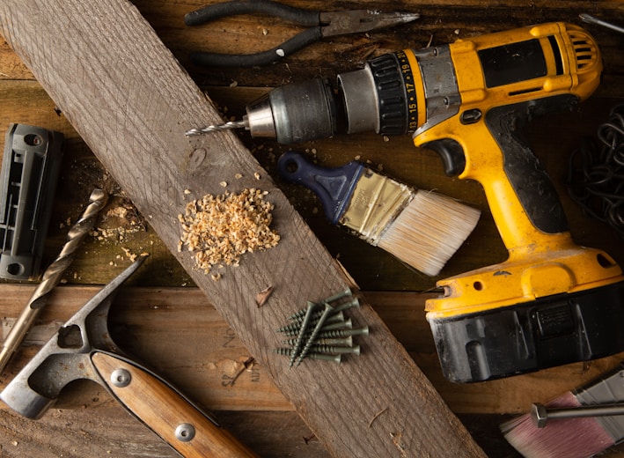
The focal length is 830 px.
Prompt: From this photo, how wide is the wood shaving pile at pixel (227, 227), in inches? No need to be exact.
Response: It's about 3 in across.

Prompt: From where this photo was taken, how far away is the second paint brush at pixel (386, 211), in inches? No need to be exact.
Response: Roughly 24 in.

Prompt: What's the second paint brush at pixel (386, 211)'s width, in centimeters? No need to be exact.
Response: My estimate is 5 cm.

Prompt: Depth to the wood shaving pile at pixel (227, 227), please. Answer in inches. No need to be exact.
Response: About 23 in.

